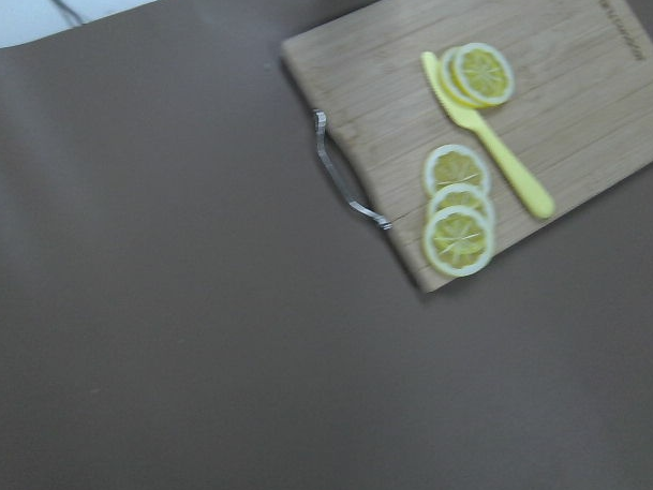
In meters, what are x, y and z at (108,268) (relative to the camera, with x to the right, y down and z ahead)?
(-0.161, 0.018, 0.372)

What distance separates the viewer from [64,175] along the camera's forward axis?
14.90 inches

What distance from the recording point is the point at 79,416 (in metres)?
0.353

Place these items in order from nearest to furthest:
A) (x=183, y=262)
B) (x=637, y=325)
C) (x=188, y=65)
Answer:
(x=183, y=262)
(x=188, y=65)
(x=637, y=325)

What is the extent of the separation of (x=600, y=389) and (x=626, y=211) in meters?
0.164

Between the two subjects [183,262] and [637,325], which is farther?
[637,325]

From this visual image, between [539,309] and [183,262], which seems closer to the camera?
[183,262]

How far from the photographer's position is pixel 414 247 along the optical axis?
400mm

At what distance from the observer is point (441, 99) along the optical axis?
1.381ft

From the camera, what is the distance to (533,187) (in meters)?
0.419

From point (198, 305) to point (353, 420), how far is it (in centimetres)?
14.8

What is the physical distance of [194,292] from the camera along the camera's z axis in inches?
14.93

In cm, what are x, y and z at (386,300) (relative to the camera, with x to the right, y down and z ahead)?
(4.9, 4.5, 40.3)

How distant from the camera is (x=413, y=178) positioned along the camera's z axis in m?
0.409

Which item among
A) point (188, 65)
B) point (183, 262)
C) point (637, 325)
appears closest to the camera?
point (183, 262)

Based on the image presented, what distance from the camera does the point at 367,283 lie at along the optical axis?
1.318 feet

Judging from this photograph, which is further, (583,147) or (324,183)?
(583,147)

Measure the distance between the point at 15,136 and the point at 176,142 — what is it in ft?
0.383

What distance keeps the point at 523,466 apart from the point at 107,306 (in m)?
0.349

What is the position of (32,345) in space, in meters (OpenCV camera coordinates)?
(-0.209, 0.072, 0.356)

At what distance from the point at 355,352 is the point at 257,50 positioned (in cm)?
26.1

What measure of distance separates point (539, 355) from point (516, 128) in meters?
0.196

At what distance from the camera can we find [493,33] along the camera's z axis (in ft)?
1.454
